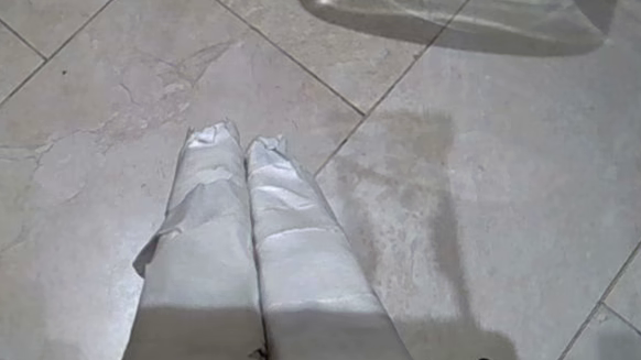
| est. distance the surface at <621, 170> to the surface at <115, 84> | 61.9 centimetres |
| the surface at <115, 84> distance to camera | 83.3 centimetres |
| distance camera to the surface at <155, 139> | 82.3 centimetres |
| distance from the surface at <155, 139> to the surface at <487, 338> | 43.6 centimetres |
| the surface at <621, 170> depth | 93.9 centimetres |
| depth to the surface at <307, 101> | 88.0 centimetres |
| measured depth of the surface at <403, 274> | 83.8 centimetres |
